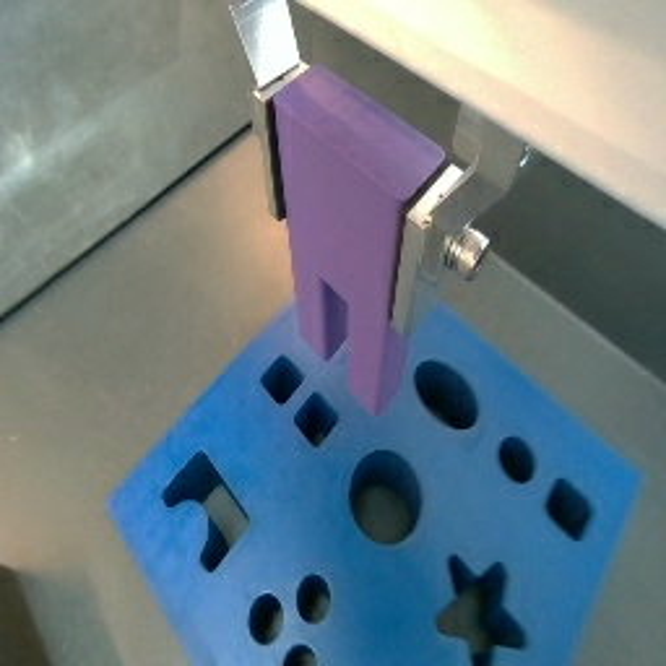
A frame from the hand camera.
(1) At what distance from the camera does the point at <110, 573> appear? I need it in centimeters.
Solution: ~27.4 cm
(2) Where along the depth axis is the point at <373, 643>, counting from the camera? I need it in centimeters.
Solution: ~20.8 cm
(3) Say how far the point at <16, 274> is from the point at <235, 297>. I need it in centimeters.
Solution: ~20.5 cm
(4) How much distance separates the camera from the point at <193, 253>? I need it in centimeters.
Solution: ~39.9 cm
